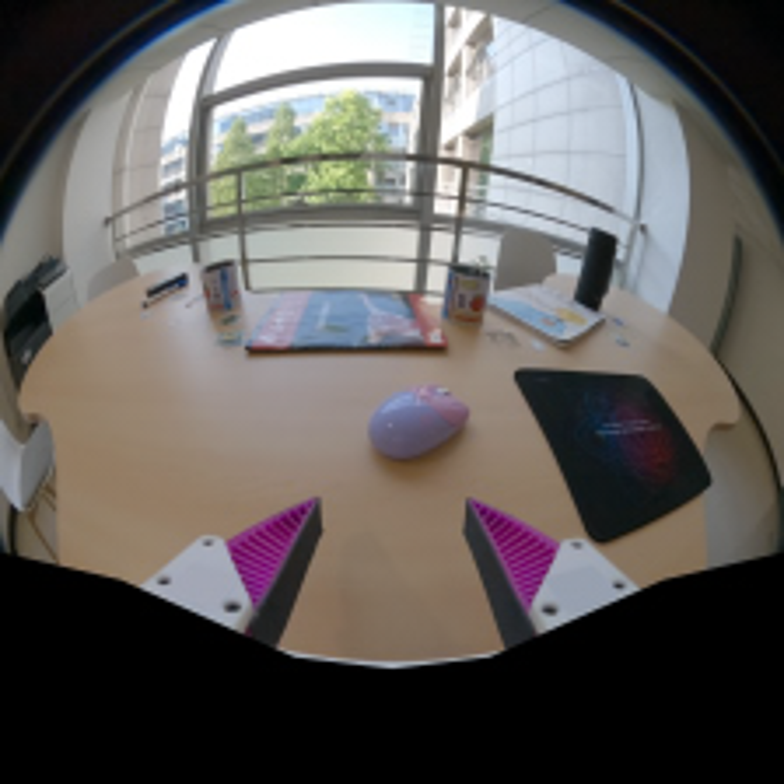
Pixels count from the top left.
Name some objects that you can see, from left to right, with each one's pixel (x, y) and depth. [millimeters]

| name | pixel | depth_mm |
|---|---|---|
| printed cup | [222, 292] | 468 |
| purple computer mouse | [414, 421] | 261 |
| printed cup | [467, 285] | 434 |
| white chair | [526, 257] | 1242 |
| white booklet | [551, 313] | 537 |
| black cylindrical speaker | [600, 257] | 557 |
| black mouse pad | [628, 463] | 256 |

